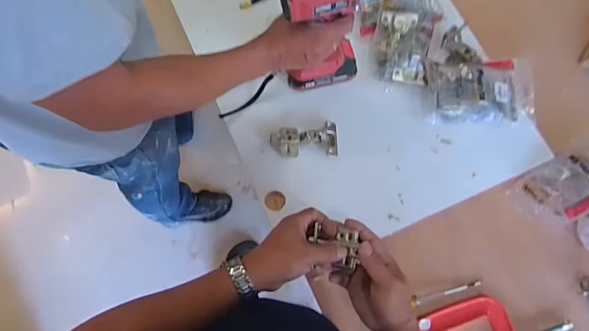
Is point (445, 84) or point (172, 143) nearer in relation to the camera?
point (445, 84)

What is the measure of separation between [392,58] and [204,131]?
90.5 centimetres

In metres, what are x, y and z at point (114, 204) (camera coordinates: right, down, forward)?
(-0.678, 0.149, 1.473)

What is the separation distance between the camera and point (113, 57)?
342mm

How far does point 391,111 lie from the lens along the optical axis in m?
0.70

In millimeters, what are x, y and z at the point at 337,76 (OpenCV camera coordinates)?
(71, -150, 703)

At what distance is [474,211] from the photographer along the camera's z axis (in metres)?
0.67

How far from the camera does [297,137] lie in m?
0.68

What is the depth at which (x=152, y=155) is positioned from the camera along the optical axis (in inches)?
30.39

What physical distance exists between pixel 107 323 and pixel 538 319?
2.138ft

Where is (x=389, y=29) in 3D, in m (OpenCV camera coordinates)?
(0.161, -0.234, 0.725)

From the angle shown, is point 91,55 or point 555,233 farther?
point 555,233

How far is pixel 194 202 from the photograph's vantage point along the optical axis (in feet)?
4.62

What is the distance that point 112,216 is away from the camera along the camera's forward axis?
1486 millimetres

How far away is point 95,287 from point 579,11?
164.3cm

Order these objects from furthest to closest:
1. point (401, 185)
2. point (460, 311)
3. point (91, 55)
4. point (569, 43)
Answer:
1. point (569, 43)
2. point (401, 185)
3. point (460, 311)
4. point (91, 55)

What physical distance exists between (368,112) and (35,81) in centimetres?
51.1

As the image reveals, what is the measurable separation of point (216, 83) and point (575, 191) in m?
0.57

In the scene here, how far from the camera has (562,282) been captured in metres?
0.66

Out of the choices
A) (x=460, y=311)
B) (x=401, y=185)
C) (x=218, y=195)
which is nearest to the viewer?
(x=460, y=311)

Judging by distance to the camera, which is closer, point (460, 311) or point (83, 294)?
point (460, 311)

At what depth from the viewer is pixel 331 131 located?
686mm

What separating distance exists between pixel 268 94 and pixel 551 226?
19.88 inches
